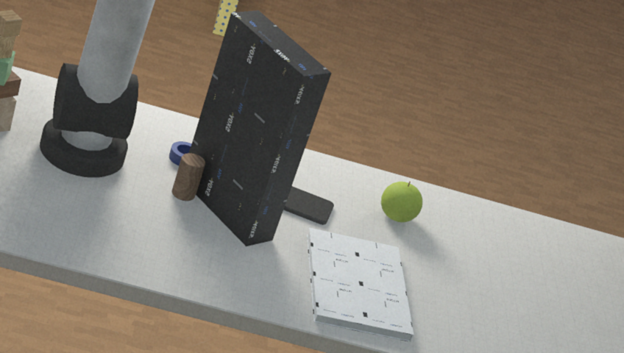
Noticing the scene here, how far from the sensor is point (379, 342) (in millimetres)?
2077

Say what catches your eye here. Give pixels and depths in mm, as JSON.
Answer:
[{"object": "book", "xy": [358, 285], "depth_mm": 2155}, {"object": "block", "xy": [9, 23], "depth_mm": 2133}]

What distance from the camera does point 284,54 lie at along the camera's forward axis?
205.7 centimetres

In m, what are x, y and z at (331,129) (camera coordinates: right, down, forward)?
(0.058, -0.141, 4.136)

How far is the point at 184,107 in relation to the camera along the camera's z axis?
3.982m

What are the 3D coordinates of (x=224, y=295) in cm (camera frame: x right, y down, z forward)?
(-12.9, 17.5, 206.0)

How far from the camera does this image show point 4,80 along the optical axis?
2.181 meters

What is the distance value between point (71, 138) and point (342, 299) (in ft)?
1.638

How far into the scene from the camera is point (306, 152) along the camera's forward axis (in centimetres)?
247.5

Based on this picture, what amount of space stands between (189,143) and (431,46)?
259.3cm

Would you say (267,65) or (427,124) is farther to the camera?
(427,124)

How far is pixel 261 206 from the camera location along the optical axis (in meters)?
2.140

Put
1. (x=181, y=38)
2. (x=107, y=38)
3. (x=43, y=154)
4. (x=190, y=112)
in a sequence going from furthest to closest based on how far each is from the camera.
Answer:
(x=181, y=38) → (x=190, y=112) → (x=43, y=154) → (x=107, y=38)

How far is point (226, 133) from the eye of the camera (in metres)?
2.173

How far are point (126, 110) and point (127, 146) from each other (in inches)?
4.05

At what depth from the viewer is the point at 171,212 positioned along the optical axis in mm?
2195

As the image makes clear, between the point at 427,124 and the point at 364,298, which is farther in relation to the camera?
the point at 427,124

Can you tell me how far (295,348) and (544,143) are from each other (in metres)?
1.561
